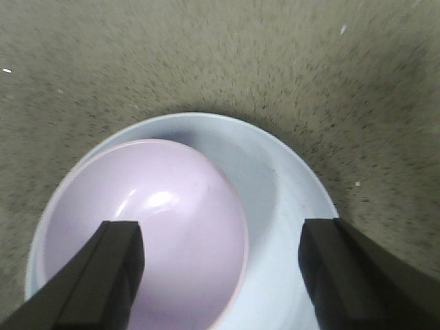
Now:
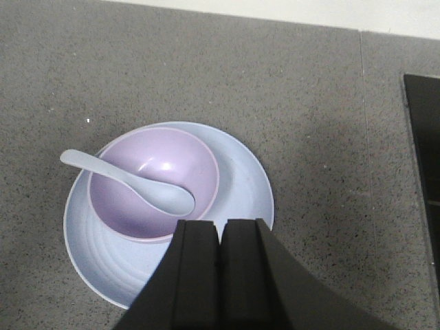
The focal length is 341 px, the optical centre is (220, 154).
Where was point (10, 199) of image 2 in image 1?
out of view
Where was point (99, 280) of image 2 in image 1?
out of view
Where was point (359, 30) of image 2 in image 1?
out of view
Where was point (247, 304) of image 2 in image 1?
on the gripper
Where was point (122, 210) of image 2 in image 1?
hidden
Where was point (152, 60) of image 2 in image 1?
out of view
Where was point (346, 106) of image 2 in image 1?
out of view
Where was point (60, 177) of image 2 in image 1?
[30, 212]
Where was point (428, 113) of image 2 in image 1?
out of view
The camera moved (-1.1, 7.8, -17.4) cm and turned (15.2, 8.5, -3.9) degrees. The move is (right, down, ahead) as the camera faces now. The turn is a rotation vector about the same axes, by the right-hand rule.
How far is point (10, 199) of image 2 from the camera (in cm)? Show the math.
In image 1: out of view, so can't triangulate
Estimated depth ≈ 39.6 cm
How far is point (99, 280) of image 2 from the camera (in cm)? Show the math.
In image 1: out of view, so can't triangulate
Estimated depth ≈ 32.9 cm
